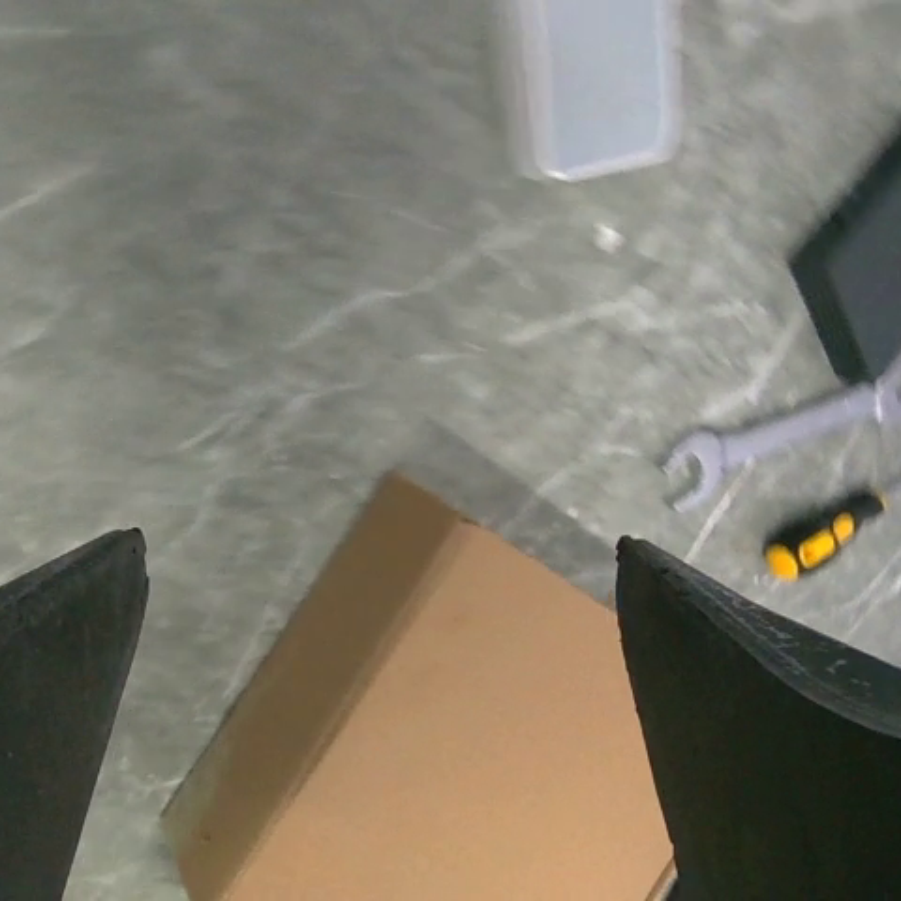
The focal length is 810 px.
How far should the end effector advance along its axis to be level with the box at (421,770)?

About 2.8cm

Would you need to slide right to line up with the box at (421,770)?

Yes

Give the horizontal offset in the image from the fingertips to the screwdriver.

Right by 24.8cm

Would the hand remain short of the screwdriver following a 42cm forward move along its axis?

No

